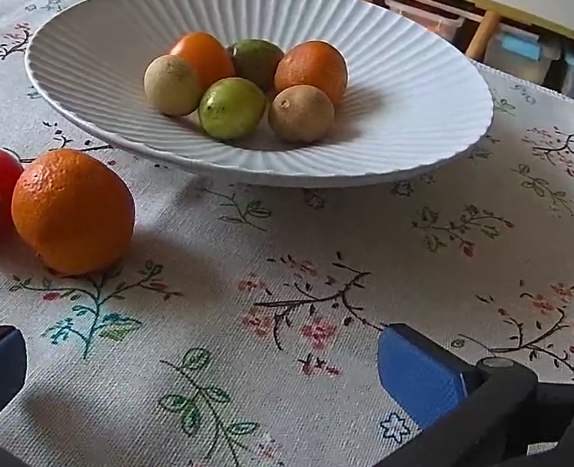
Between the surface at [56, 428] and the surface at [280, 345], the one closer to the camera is the surface at [56, 428].
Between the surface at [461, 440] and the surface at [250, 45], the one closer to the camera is the surface at [461, 440].
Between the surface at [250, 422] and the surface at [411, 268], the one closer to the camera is the surface at [250, 422].
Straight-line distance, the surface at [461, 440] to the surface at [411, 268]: 0.147 meters.
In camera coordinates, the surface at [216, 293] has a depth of 0.185 meters.
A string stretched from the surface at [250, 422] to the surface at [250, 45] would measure 0.188 meters.
